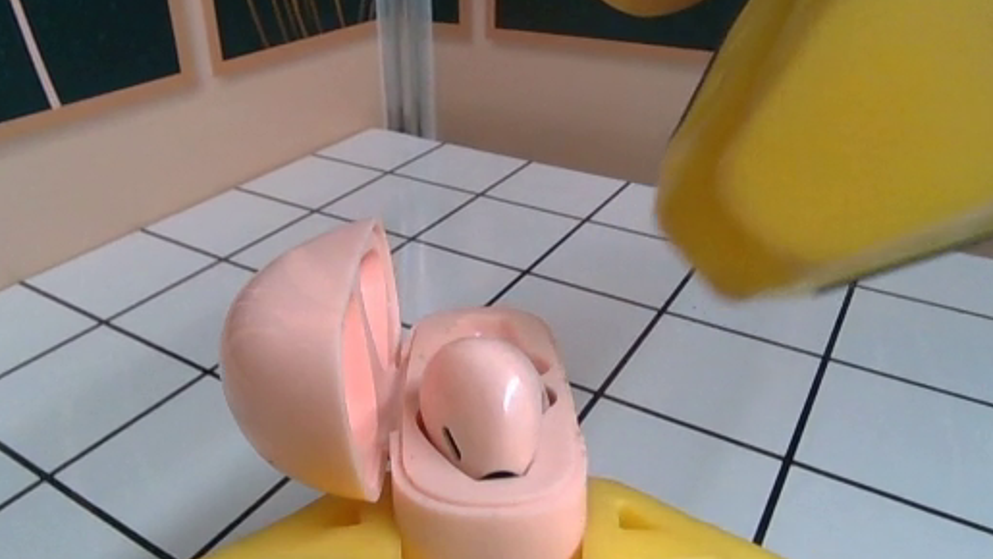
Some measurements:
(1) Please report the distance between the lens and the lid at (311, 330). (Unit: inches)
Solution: 3.0 inches.
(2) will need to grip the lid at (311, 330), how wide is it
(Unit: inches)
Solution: 0.8 inches.
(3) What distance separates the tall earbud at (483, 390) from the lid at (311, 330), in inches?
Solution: 0.7 inches.
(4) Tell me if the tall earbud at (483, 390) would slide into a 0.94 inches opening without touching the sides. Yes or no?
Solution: Yes.
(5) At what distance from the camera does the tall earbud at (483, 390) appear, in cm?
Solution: 7.6 centimeters.
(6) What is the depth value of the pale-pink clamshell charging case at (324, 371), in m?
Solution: 0.075 meters.
